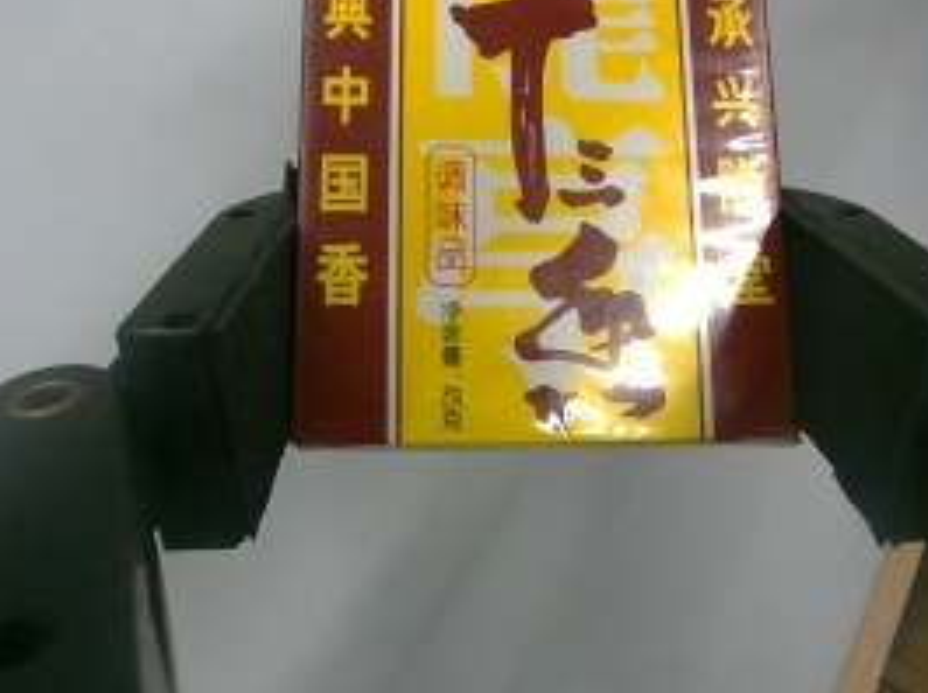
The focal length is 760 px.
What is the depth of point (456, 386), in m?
0.080
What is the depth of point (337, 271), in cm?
8.1
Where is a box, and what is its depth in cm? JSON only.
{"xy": [541, 264], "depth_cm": 8.2}
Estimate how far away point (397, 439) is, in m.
0.079
